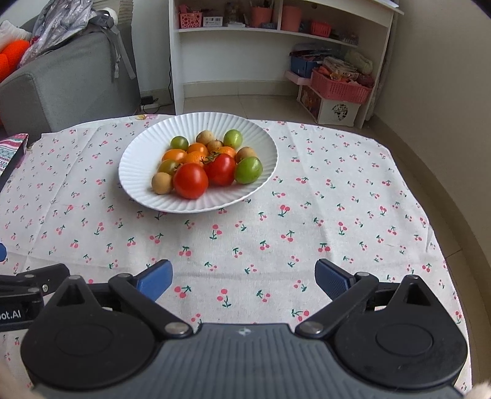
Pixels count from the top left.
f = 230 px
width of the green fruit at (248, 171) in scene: 33 millimetres
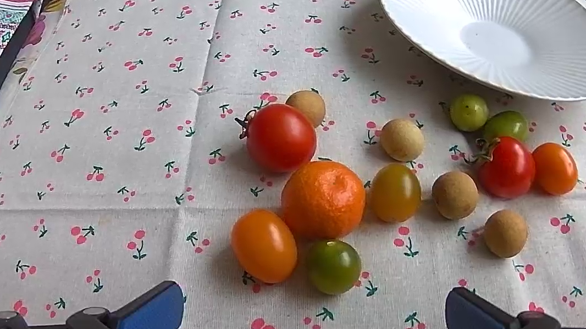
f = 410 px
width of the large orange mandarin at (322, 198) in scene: 42 millimetres
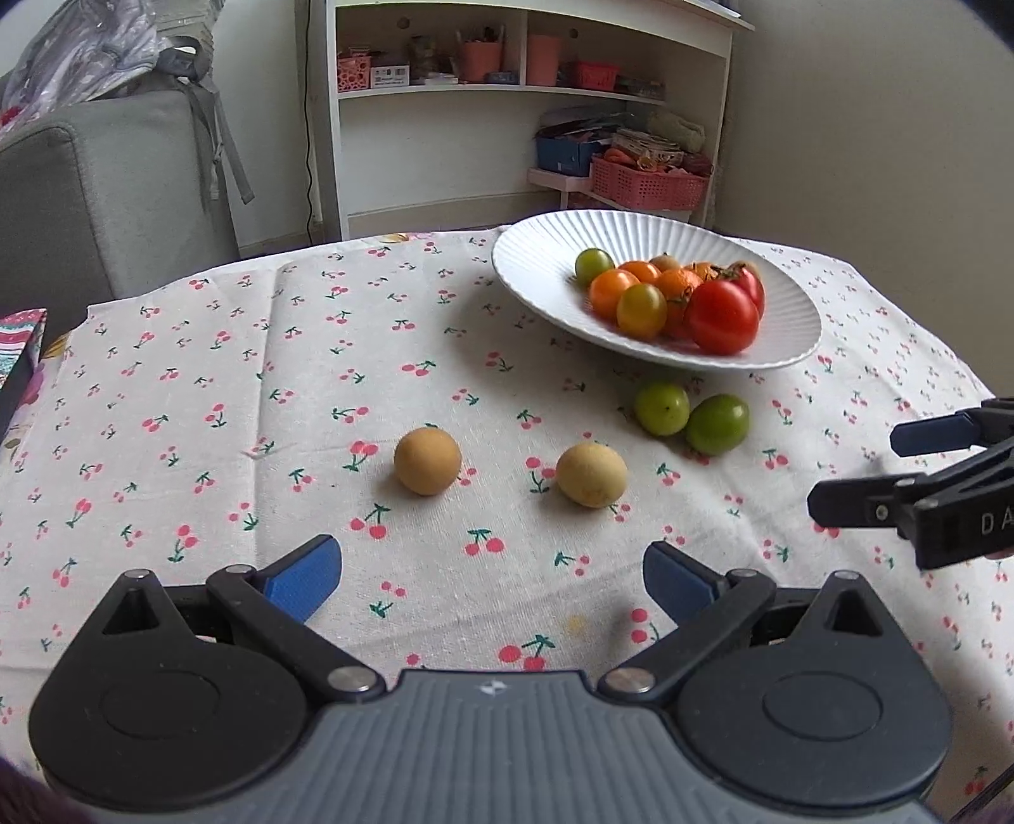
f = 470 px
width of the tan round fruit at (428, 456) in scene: 26 millimetres
